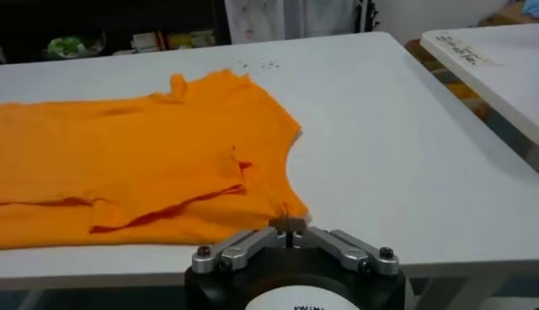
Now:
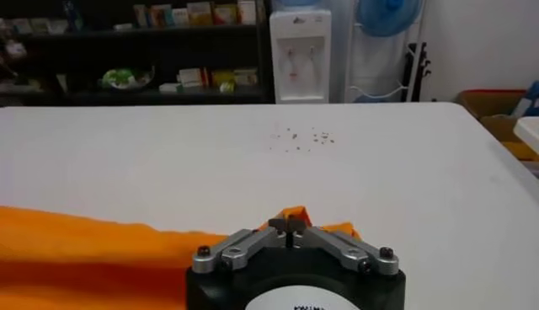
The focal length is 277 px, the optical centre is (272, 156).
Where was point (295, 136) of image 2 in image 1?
[245, 66]
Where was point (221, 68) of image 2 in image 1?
[176, 31]
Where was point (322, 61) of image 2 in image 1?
[276, 15]
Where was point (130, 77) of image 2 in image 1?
[79, 45]
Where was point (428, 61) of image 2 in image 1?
[376, 12]
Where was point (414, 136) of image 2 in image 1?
[347, 57]
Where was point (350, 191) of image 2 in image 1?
[291, 97]
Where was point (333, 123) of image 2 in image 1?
[280, 54]
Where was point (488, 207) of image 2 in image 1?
[394, 96]
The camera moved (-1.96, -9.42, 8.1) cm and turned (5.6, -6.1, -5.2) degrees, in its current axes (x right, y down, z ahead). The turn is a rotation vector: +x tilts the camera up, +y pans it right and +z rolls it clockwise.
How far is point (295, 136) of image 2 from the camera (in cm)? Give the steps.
Same point in image 1: (245, 66)
Lens distortion: small
Corrected for the turn = (245, 66) rotated by (-5.6, 6.1, 5.2) degrees = (282, 95)
Disparity in y = 95 - 136 = -41 px
Pixels from centre = 95 - 156 = -61 px
Depth = (focal length * move down - pixels from centre * move ahead) / disparity = (277 * (-9.42) - (-61) * 8.1) / (-41) = (-2609.34 - (-494.1)) / (-41) = -2115.24 / (-41) = 51.6 cm
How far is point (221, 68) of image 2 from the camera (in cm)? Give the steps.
Same point in image 1: (176, 31)
Lens distortion: small
Corrected for the turn = (176, 31) rotated by (-5.6, 6.1, 5.2) degrees = (221, 59)
Disparity in y = 59 - 68 = -9 px, too small to triangulate
Estimated depth: about 187.4 cm
